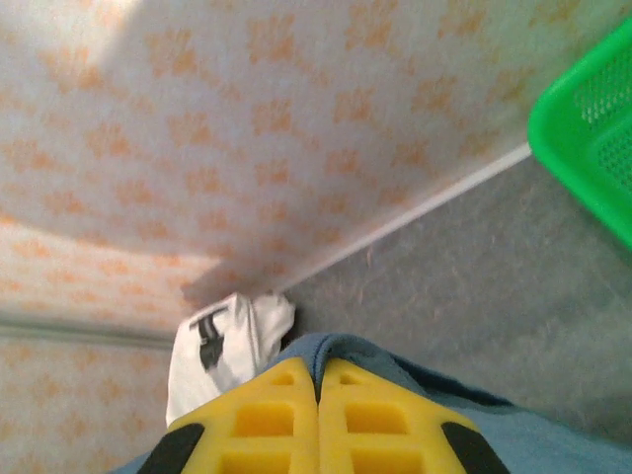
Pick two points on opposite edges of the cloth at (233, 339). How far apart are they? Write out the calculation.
Real size ≈ 26.5 cm
Opposite edges: (168, 376), (293, 307)
Size in pixels = √((293 - 168)² + (376 - 307)²) = 143 px
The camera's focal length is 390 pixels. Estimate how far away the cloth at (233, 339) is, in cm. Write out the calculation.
Distance = focal length × real size / size in pixels = 390 × 26.5 / 143 = 72.3 cm
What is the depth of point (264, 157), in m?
0.492
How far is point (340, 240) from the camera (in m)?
0.690
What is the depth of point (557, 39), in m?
0.407
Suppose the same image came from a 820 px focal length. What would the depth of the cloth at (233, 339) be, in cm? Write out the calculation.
Distance = focal length × real size / size in pixels = 820 × 26.5 / 143 = 152.0 cm
